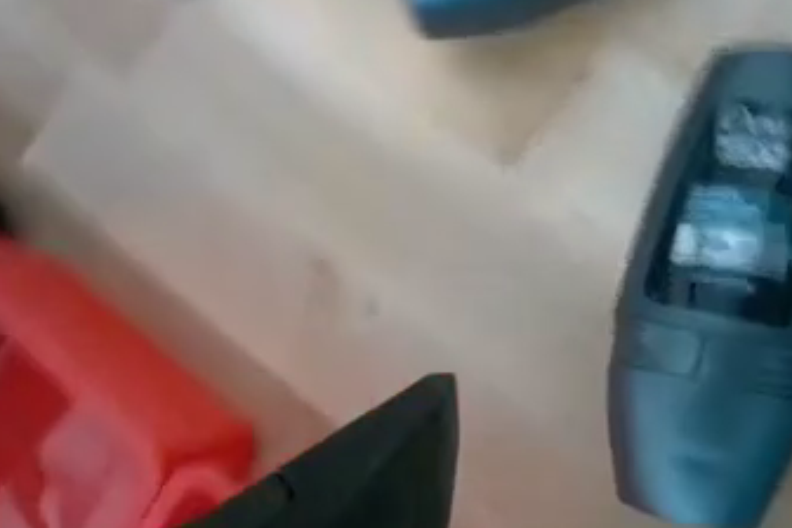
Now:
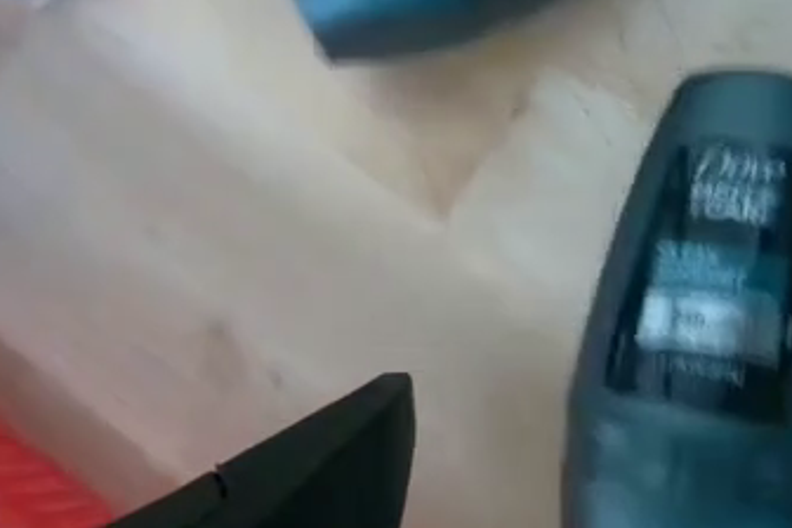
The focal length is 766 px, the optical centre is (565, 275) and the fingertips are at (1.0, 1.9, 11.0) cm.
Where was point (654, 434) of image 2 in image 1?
[683, 333]
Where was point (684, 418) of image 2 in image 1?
[708, 320]
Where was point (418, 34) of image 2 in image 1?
[497, 15]
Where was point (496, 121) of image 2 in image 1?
[560, 87]
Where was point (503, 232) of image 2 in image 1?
[562, 179]
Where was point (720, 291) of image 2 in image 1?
[740, 222]
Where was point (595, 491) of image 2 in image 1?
[635, 378]
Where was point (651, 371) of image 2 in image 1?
[682, 285]
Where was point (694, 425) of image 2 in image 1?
[715, 325]
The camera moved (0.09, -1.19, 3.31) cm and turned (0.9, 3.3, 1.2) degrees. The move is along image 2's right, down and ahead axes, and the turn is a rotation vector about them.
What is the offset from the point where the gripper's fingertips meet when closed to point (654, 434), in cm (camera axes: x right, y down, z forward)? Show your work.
In image 1: (683, 333)
Lens distortion: small
Corrected for the turn = (683, 333) rotated by (-0.9, -3.3, -1.2) degrees = (640, 343)
Disparity in y = 343 - 434 = -91 px
Pixels from centre = 343 - 275 = 68 px
Depth = (focal length * move down - pixels from centre * move ahead) / disparity = (766 * (-1.19) - 68 * 3.31) / (-91) = (-911.54 - 225.08) / (-91) = -1136.62 / (-91) = 12.5 cm
Right of the camera = (x - centre x) * depth / focal length = (654 - 565) * 12.5 / 766 = 1.5 cm
Down from the camera = (y - centre y) * depth / focal length = (434 - 275) * 12.5 / 766 = 2.6 cm
Offset = (right, down, depth) - fingertips = (1.5, 2.6, 12.5) - (1.0, 1.9, 11.0) = (0.5, 0.7, 1.5) cm
Would closing now pinch that exact spot? maybe
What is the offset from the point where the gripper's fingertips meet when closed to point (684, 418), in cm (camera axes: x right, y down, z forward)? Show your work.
In image 1: (708, 320)
Lens distortion: small
Corrected for the turn = (708, 320) rotated by (-0.9, -3.3, -1.2) degrees = (664, 329)
Disparity in y = 329 - 418 = -89 px
Pixels from centre = 329 - 275 = 54 px
Depth = (focal length * move down - pixels from centre * move ahead) / disparity = (766 * (-1.19) - 54 * 3.31) / (-89) = (-911.54 - 178.74) / (-89) = -1090.28 / (-89) = 12.3 cm
Right of the camera = (x - centre x) * depth / focal length = (684 - 565) * 12.3 / 766 = 1.9 cm
Down from the camera = (y - centre y) * depth / focal length = (418 - 275) * 12.3 / 766 = 2.3 cm
Offset = (right, down, depth) - fingertips = (1.9, 2.3, 12.3) - (1.0, 1.9, 11.0) = (0.9, 0.4, 1.3) cm
Would closing now pinch that exact spot? maybe
